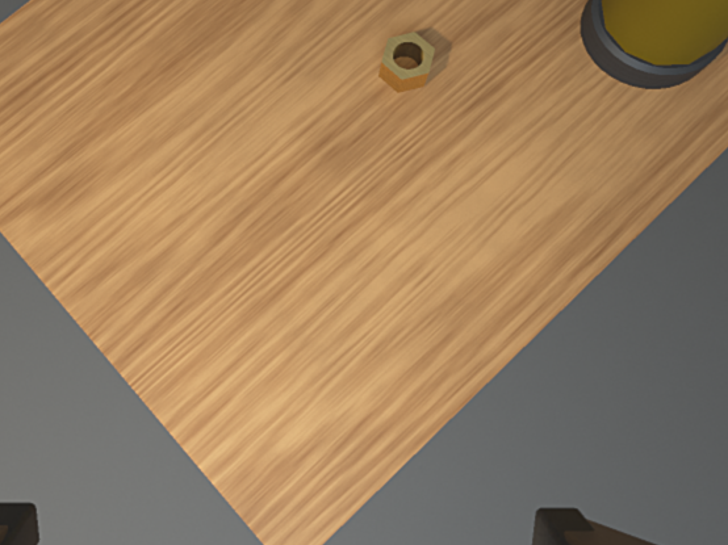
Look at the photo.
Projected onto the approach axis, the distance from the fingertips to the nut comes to 36.2cm.
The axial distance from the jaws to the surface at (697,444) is 24.9cm.
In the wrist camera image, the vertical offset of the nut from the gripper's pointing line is 11.5cm up.
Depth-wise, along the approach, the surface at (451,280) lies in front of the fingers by 29.7cm.
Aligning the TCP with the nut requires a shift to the right.
